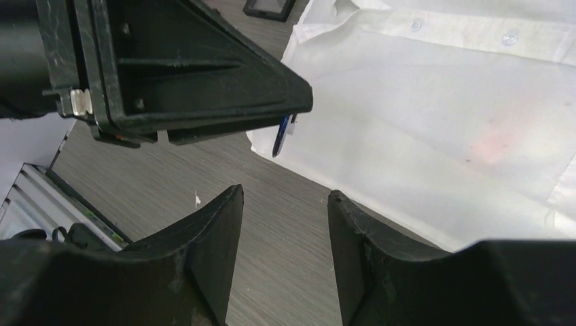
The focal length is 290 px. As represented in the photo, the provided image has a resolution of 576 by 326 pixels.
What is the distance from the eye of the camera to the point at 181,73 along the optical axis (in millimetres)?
123

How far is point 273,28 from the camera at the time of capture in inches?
15.48

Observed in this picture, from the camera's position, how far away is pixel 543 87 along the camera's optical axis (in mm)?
249

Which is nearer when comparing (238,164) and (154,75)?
(154,75)

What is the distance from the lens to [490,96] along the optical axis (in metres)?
0.267

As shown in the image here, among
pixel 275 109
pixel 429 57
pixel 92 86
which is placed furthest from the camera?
pixel 429 57

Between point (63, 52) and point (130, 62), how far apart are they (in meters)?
0.025

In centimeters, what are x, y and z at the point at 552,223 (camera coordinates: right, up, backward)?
(20.7, -4.7, -22.9)

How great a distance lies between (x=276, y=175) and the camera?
0.345m

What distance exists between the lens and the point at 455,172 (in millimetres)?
272

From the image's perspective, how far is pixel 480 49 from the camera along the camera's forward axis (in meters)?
0.279

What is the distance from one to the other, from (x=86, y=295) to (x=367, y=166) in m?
0.287

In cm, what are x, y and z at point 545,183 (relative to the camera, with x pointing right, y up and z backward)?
(21.0, -1.6, -23.8)

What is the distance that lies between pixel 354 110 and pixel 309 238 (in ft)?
0.486

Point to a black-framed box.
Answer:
[270,7]

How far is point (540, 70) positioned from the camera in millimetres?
253

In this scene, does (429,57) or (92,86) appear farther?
(429,57)

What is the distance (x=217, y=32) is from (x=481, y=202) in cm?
25.2
